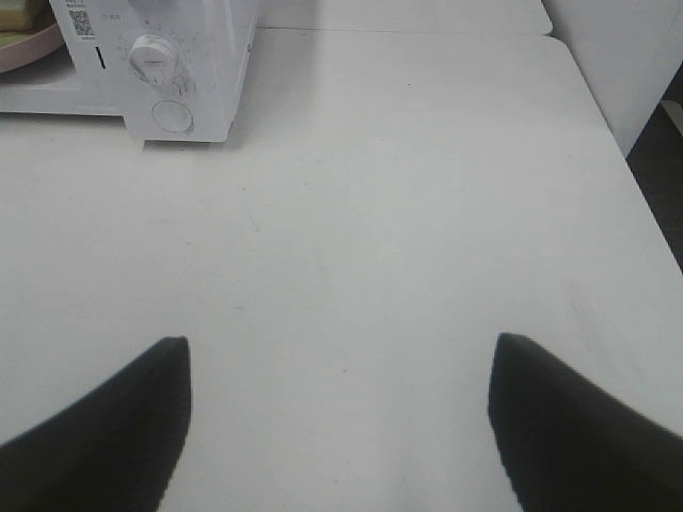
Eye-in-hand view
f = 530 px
The surface at [125, 48] appears at a camera distance of 0.442 m.
Of the surface at [168, 108] and the surface at [128, 318], the lower depth value goes to the surface at [128, 318].
Of the surface at [552, 210] and the surface at [606, 374], the one nearer the lens is the surface at [606, 374].
From the look of it, the surface at [244, 272] is 0.437 m from the camera.
